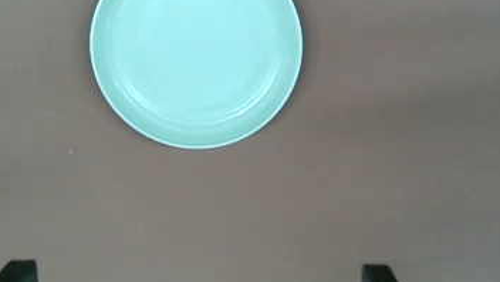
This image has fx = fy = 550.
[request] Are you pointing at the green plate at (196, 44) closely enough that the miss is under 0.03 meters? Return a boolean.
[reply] False
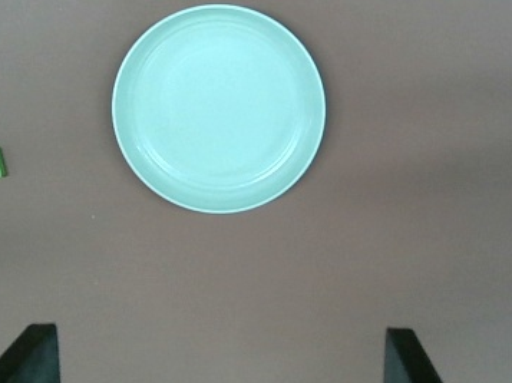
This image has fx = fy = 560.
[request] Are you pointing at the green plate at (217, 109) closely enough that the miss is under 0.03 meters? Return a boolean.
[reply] False
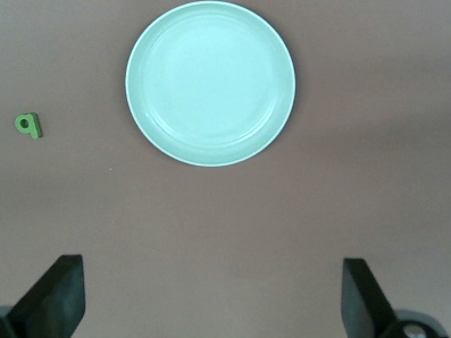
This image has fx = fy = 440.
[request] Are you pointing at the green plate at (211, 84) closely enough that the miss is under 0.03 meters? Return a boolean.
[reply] False
